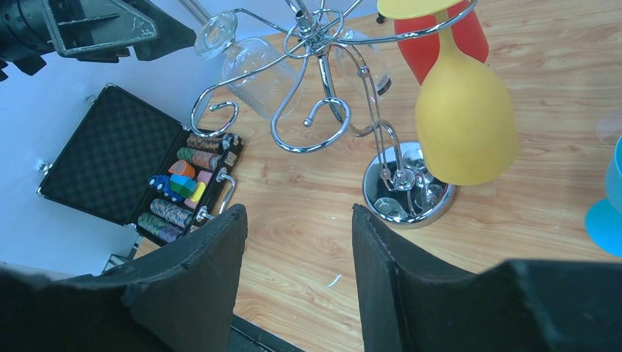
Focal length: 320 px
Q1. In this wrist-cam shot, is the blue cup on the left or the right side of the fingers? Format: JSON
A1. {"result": "right"}

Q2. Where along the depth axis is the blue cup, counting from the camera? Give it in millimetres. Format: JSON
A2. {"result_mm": 363}

